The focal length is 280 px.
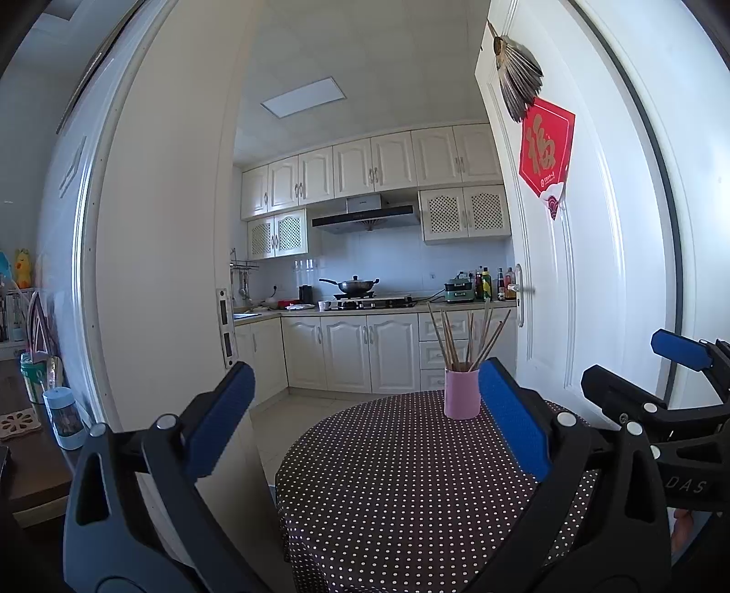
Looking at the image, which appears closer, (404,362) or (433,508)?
(433,508)

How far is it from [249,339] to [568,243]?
200.9cm

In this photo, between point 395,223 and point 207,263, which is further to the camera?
point 395,223

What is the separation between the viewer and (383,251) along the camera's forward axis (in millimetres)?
2606

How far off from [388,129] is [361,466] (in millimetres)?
2460

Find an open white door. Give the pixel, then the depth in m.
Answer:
(570, 274), 0.602 m

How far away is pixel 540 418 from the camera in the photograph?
0.221 ft

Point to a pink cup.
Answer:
[462,393]

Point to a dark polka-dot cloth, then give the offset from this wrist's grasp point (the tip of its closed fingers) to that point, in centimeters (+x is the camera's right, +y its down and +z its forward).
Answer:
(402, 484), offset (5.0, 25.2, 19.5)

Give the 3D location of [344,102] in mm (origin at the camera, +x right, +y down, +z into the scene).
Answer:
(-167, -1321, 1776)

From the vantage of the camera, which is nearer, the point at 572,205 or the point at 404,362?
the point at 572,205

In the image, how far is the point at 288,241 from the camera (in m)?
2.642

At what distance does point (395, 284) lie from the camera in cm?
257.8

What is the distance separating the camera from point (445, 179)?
211.5 centimetres

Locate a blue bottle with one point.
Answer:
[64, 418]

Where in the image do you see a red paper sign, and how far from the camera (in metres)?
[545,155], 0.631 metres

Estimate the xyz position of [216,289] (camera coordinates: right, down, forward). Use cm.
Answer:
(-25.8, 1.3, 43.7)

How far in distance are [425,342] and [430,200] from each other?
45.28 inches

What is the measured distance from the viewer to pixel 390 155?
223.3 centimetres

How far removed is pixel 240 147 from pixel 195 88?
2.248 m

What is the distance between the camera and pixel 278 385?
2.231 meters

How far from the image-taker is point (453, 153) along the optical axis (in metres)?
2.083
